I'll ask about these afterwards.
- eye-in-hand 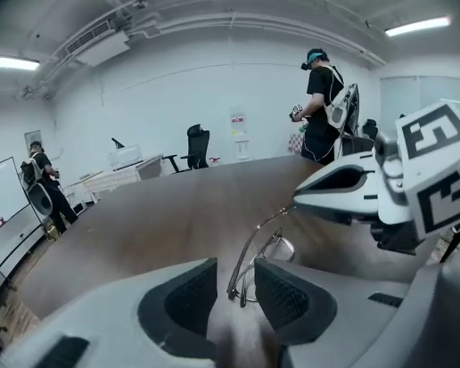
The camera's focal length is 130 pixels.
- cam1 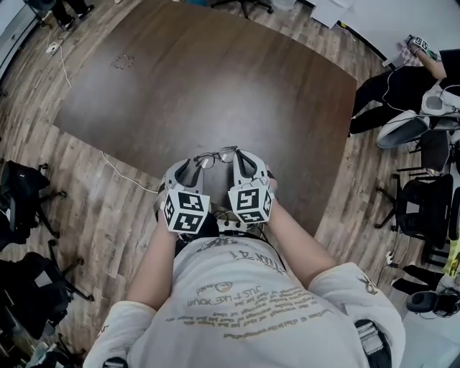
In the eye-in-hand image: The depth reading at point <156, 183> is 0.65 meters.
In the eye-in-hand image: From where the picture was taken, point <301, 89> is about 2.17 meters away.
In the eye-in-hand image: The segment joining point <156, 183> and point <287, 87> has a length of 2.77 meters.
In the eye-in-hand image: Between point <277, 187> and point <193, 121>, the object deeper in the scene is point <193, 121>.
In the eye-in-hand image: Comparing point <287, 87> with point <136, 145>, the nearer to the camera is point <136, 145>.
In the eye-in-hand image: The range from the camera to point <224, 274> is 0.19 meters.
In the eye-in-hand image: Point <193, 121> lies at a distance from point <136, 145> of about 1.06 meters.
